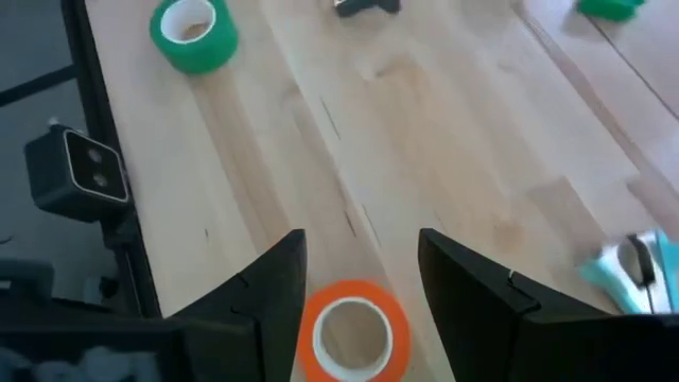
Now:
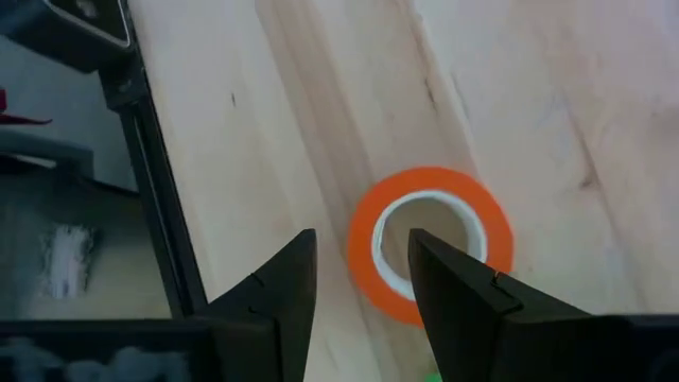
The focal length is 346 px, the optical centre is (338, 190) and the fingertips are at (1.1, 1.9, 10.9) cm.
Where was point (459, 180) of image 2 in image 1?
[374, 290]
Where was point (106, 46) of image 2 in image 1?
[110, 203]
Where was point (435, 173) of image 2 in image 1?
[358, 284]
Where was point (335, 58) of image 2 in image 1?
[282, 201]
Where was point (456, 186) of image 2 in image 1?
[372, 294]
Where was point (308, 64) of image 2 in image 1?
[262, 205]
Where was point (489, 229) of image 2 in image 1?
[394, 328]
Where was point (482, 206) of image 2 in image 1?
[389, 308]
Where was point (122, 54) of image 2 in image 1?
[121, 207]
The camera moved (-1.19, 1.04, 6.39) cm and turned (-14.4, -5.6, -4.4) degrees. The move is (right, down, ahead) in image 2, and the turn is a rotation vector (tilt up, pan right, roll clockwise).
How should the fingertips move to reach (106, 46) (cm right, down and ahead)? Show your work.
Same point in image 1: (110, 203)
Lens distortion: small
Without the rotation = (110, 203) rotated by (14.4, 5.6, 4.4) degrees = (153, 101)
Disparity in y = 101 - 46 = 55 px
Pixels from centre = 101 - 190 = -89 px
Depth = (focal length * move down - pixels from centre * move ahead) / disparity = (346 * 1.04 - (-89) * 6.39) / 55 = (359.84 - (-568.71)) / 55 = 928.55 / 55 = 16.9 cm
Right of the camera: about -11.5 cm
Down from the camera: about -7.2 cm
Offset = (right, down, depth) - fingertips = (-11.5, -7.2, 16.9) - (1.1, 1.9, 10.9) = (-12.6, -9.1, 6.0) cm
Would closing now pinch that exact spot? no
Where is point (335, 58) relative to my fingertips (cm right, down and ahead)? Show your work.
Same point in image 1: (282, 201)
Lens distortion: small
Without the rotation = (282, 201) rotated by (14.4, 5.6, 4.4) degrees = (318, 110)
Disparity in y = 110 - 58 = 52 px
Pixels from centre = 110 - 190 = -80 px
Depth = (focal length * move down - pixels from centre * move ahead) / disparity = (346 * 1.04 - (-80) * 6.39) / 52 = (359.84 - (-511.2)) / 52 = 871.04 / 52 = 16.8 cm
Right of the camera = (x - centre x) * depth / focal length = (335 - 338) * 16.8 / 346 = -0.1 cm
Down from the camera = (y - centre y) * depth / focal length = (58 - 190) * 16.8 / 346 = -6.4 cm
Offset = (right, down, depth) - fingertips = (-0.1, -6.4, 16.8) - (1.1, 1.9, 10.9) = (-1.2, -8.3, 5.9) cm
Would closing now pinch that exact spot? no
